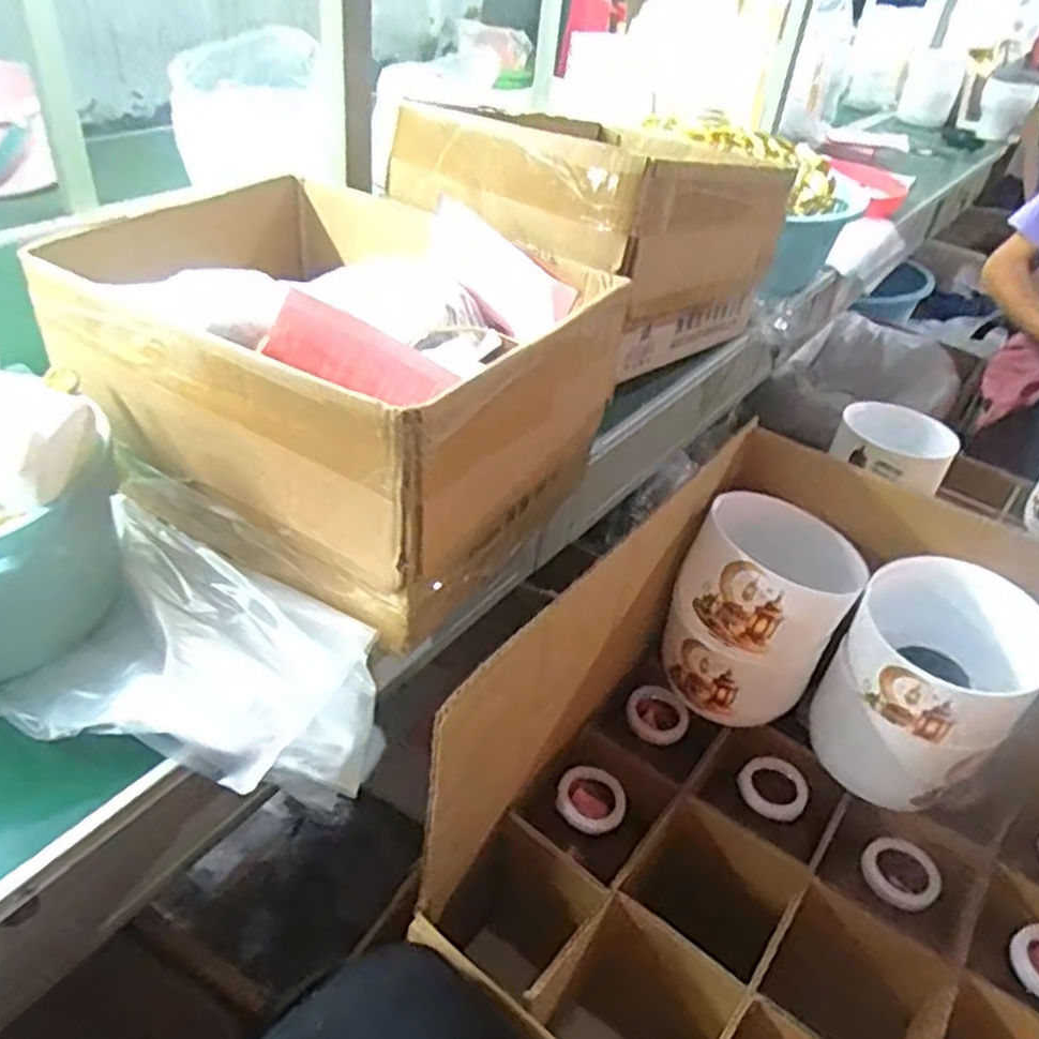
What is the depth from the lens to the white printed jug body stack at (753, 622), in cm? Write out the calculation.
Opposite edges: (807, 511), (703, 718)
Actual size parallel to the image plane ≈ 19.7 cm
Size in the image = √((807 − 703)² + (718 − 511)²) = 232 px
Focal length ≈ 820 px
Distance from the camera = focal length × actual size ÷ size in the image = 820 × 19.7 ÷ 232 = 69.6 cm
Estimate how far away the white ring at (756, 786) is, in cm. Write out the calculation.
Opposite edges: (737, 789), (809, 789)
Actual size parallel to the image plane ≈ 6.0 cm
Size in the image = 809 − 737 = 72 px
Distance from the camera = focal length × actual size ÷ size in the image = 820 × 6.0 ÷ 72 = 68.3 cm
